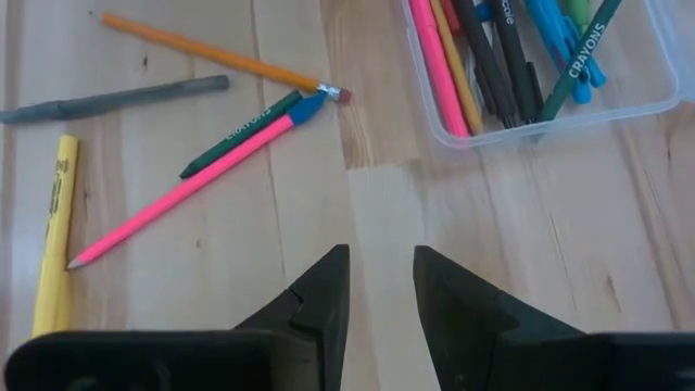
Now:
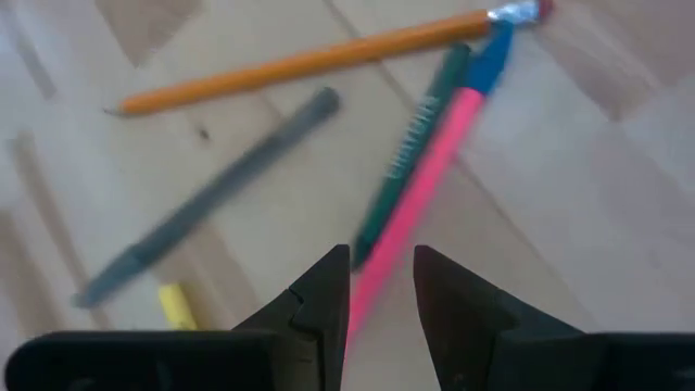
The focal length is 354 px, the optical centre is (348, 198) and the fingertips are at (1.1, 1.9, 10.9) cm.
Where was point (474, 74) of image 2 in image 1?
[293, 109]
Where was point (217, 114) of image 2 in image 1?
[159, 55]
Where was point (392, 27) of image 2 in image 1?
[277, 64]
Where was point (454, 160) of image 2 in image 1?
[265, 146]
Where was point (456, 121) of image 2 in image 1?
[274, 128]
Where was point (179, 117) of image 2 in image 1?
[136, 44]
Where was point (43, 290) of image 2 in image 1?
out of view
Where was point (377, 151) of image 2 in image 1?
[231, 123]
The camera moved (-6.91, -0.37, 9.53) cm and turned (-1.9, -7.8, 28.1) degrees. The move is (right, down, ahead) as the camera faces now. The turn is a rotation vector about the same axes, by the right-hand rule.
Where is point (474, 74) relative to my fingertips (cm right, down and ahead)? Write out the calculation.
Same point in image 1: (293, 109)
Lens distortion: small
Corrected for the turn = (293, 109) rotated by (1.9, 7.8, -28.1) degrees = (302, 123)
Shift in x = 302 - 474 = -172 px
Pixels from centre = 302 - 348 = -46 px
Depth = (focal length × move right - pixels from centre × move ahead) / shift = (354 × (-6.91) - (-46) × 9.53) / (-172) = (-2446.14 - (-438.38)) / (-172) = -2007.76 / (-172) = 11.7 cm
Right of the camera = (x - centre x) × depth / focal length = (474 - 348) × 11.7 / 354 = 4.2 cm
Down from the camera = (y - centre y) × depth / focal length = (74 - 198) × 11.7 / 354 = -4.1 cm
From the fingertips = (right, down, depth) - fingertips = (4.2, -4.1, 11.7) - (1.1, 1.9, 10.9) = (3.1, -6.0, 0.8) cm
Between the fingers? no
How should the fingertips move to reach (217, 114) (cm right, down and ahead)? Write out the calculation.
Same point in image 1: (159, 55)
Lens distortion: small
Corrected for the turn = (159, 55) rotated by (1.9, 7.8, -28.1) degrees = (170, 141)
Shift in x = 170 - 217 = -47 px
Pixels from centre = 170 - 348 = -178 px
Depth = (focal length × move right - pixels from centre × move ahead) / shift = (354 × (-6.91) - (-178) × 9.53) / (-47) = (-2446.14 - (-1696.34)) / (-47) = -749.8 / (-47) = 16.0 cm
Right of the camera = (x - centre x) × depth / focal length = (217 - 348) × 16.0 / 354 = -5.9 cm
Down from the camera = (y - centre y) × depth / focal length = (114 - 198) × 16.0 / 354 = -3.8 cm
From the fingertips = (right, down, depth) - fingertips = (-5.9, -3.8, 16.0) - (1.1, 1.9, 10.9) = (-7.0, -5.7, 5.1) cm
Between the fingers? no
